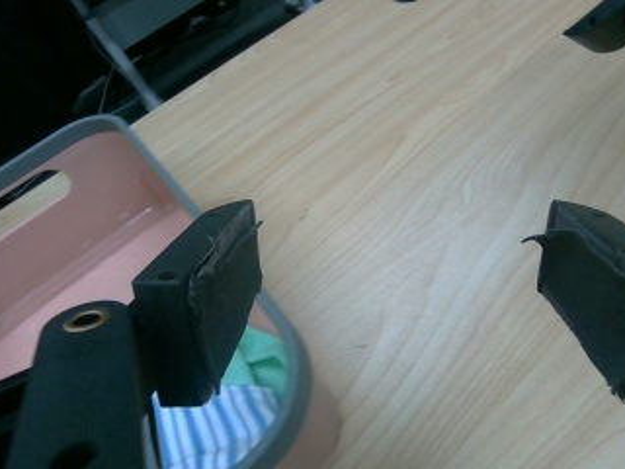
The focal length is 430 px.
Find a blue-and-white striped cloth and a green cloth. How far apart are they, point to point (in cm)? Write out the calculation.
Blue-and-white striped cloth: at (209, 434), depth ≈ 21.2 cm
Green cloth: at (258, 368), depth ≈ 23.5 cm
Difference in the image plane ≈ 3.3 cm
Depth difference = 23.5 - 21.2 = 2.3 cm
Total distance = √(difference in the image plane² + depth difference²) = √(3.3² + 2.3²) = 4.0 cm
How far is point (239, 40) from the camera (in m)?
1.94
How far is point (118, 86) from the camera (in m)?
1.80
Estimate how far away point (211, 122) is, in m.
0.41
